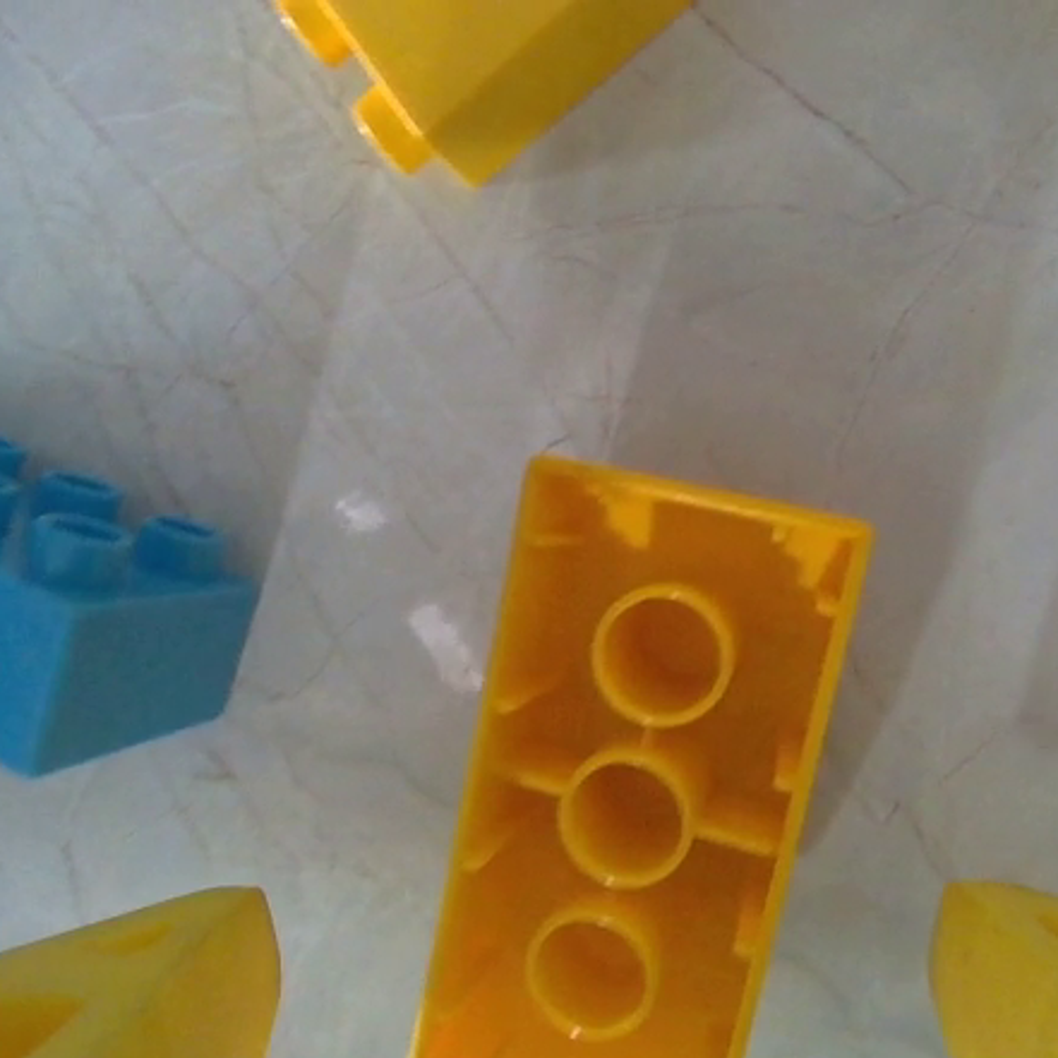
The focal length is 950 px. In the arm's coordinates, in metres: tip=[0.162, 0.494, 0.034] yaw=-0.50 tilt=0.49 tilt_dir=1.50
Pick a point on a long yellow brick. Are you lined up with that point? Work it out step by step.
Long yellow brick: pixel (634, 828)
Spot straight below the gripper: (601, 933)
Error right in the image ≈ 0.003 m
Error up in the image ≈ 0.009 m
Image right, in the arm's axes = (cos(yaw), sin(yaw)) = (cos(-0.50), sin(-0.50)) = (0.878, -0.479)
Image up, in the arm's axes = (-sin(yaw), cos(yaw)) = (0.479, 0.878)
Move = error right · image right + error up · image up = 0.003 · (0.878, -0.479) + 0.009 · (0.479, 0.878) = (0.007, 0.006) m
Goal = tip + move = (0.162, 0.494) + (0.007, 0.006) = (0.169, 0.500) m
Distance to move = √(0.007² + 0.006²) = 0.009 m
Lined up (within 0.02 m)? 0.009 < 0.02, so yes
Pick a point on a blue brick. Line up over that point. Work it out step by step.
Blue brick: pixel (10, 603)
Spot straight below the gripper: (601, 933)
Error right in the image ≈ -0.057 m
Error up in the image ≈ 0.034 m
Image right, in the arm's axes = (cos(yaw), sin(yaw)) = (cos(-0.50), sin(-0.50)) = (0.878, -0.479)
Image up, in the arm's axes = (-sin(yaw), cos(yaw)) = (0.479, 0.878)
Move = error right · image right + error up · image up = -0.057 · (0.878, -0.479) + 0.034 · (0.479, 0.878) = (-0.034, 0.057) m
Goal = tip + move = (0.162, 0.494) + (-0.034, 0.057) = (0.128, 0.551) m
Distance to move = √((-0.034)² + 0.057²) = 0.066 m
Lined up before the move (within 0.02 m)? 0.066 ≥ 0.02, so no
